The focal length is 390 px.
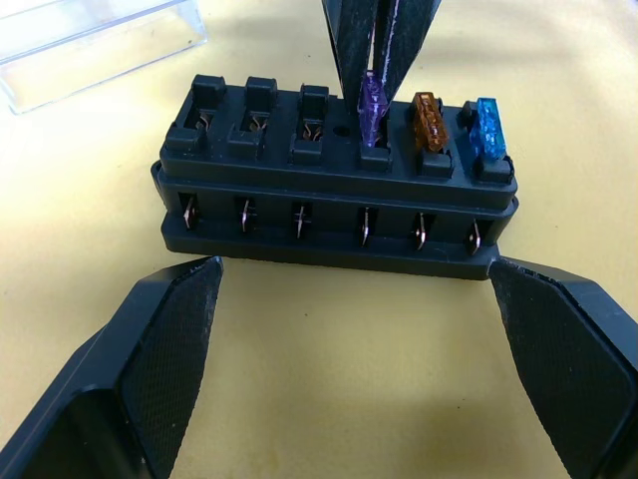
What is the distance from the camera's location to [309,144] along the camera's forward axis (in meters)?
0.096

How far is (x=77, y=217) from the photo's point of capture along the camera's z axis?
124 millimetres

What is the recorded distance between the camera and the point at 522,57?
0.180 m

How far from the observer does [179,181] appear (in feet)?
0.335

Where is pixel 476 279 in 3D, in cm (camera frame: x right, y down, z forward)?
(4.6, 1.3, 11.1)

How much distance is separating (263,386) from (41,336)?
60 millimetres

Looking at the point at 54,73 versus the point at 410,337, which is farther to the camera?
the point at 54,73

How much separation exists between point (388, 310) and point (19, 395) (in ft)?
0.308

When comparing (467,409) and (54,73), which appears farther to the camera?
(54,73)

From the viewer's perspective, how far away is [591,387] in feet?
0.205

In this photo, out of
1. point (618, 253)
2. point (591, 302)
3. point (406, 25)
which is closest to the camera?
point (591, 302)

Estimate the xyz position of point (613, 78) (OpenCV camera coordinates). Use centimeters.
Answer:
(13.3, -6.9, 17.0)

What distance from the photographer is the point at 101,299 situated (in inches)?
4.24

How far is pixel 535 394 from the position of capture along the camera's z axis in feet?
0.254

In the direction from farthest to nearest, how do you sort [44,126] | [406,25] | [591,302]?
[44,126] > [406,25] > [591,302]

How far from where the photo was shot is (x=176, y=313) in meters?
0.071

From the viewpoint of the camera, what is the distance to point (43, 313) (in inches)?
4.13

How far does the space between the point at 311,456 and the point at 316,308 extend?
37 millimetres

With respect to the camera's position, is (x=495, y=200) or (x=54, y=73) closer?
(x=495, y=200)

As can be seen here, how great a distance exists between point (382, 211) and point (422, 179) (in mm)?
13

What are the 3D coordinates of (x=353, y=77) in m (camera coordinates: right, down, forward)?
(0.010, -0.040, 0.101)
